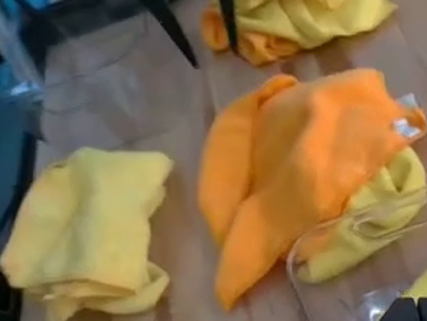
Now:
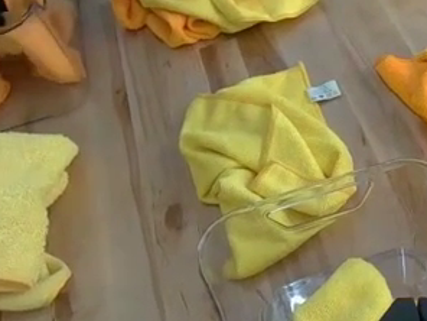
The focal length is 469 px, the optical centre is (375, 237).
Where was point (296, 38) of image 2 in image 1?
[371, 50]
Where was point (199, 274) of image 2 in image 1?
[284, 281]
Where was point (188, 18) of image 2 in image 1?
[269, 37]
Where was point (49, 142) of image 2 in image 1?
[150, 159]
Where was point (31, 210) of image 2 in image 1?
[135, 222]
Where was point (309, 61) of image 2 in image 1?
[384, 73]
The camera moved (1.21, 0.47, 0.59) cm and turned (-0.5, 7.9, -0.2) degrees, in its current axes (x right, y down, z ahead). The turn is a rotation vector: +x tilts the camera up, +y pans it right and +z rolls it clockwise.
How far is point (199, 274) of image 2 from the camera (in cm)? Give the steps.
In image 1: (284, 281)
Lens distortion: small
Without the rotation = (284, 281) rotated by (0.5, -7.9, 0.2) degrees = (215, 278)
Disparity in x = 215 - 199 = 16 px
Pixels from centre = 215 - 375 = -160 px
Depth = (focal length × move right - pixels from centre × move ahead) / disparity = (469 × 1.21 - (-160) × 0.59) / 16 = (567.49 - (-94.4)) / 16 = 661.89 / 16 = 41.4 cm
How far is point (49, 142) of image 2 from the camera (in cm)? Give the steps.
In image 1: (150, 159)
Lens distortion: too large to triangulate
Depth by eye ≈ 43.7 cm
